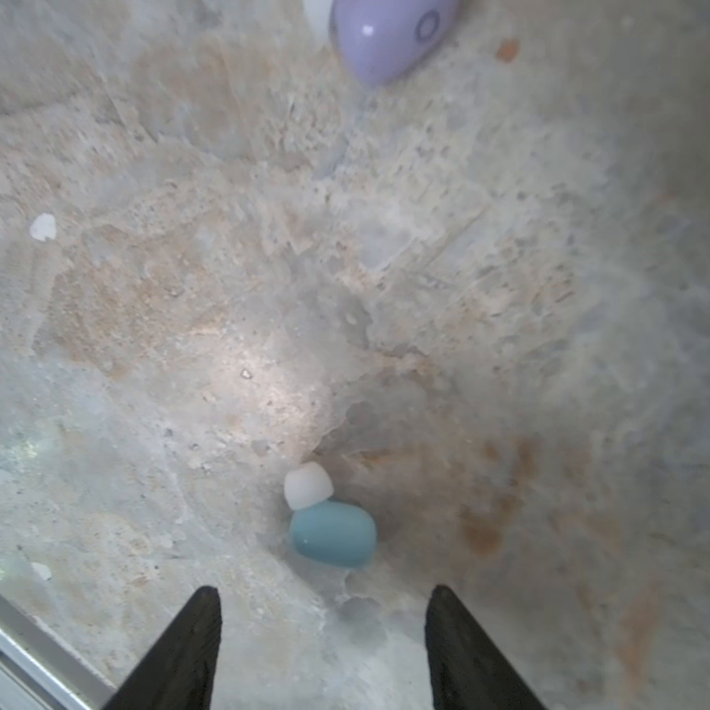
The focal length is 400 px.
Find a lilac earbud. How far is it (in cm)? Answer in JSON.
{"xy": [385, 31], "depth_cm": 6.8}
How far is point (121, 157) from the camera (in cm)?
10.0
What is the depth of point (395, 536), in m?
0.104
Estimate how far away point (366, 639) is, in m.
0.113
